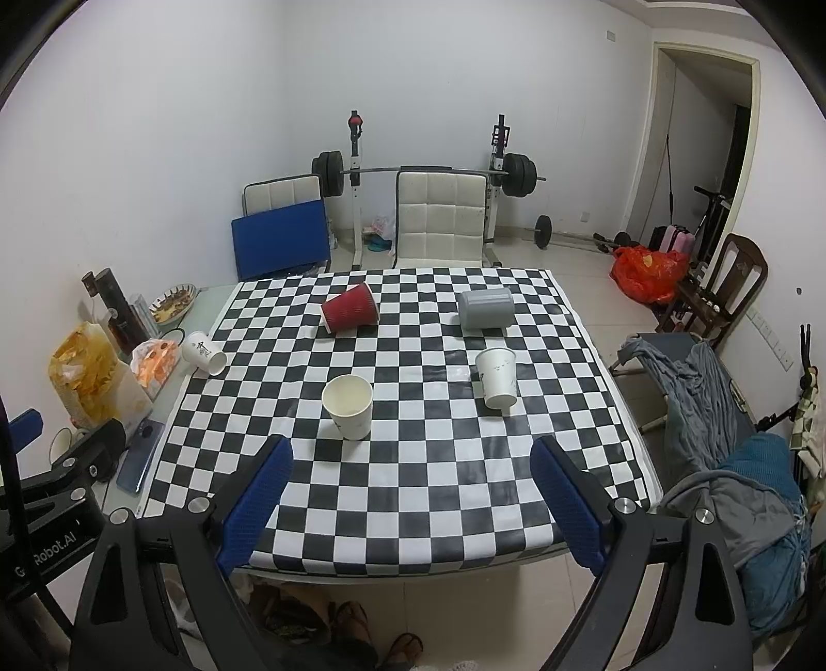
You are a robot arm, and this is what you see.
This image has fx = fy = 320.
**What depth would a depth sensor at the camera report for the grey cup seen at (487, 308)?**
24.2 inches

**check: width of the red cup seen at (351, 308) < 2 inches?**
no

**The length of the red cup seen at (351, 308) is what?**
4.4 inches

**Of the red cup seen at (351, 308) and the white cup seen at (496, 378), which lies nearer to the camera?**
the white cup

